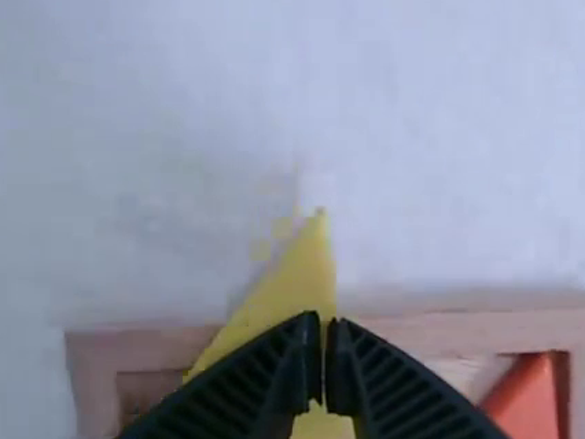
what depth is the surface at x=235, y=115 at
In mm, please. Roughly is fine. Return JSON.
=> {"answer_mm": 137}
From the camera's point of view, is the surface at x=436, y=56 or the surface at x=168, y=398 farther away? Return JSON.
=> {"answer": "surface at x=436, y=56"}
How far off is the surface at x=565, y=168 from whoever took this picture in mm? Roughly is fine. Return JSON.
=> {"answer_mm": 131}
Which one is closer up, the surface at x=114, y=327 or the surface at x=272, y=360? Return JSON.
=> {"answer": "surface at x=272, y=360"}
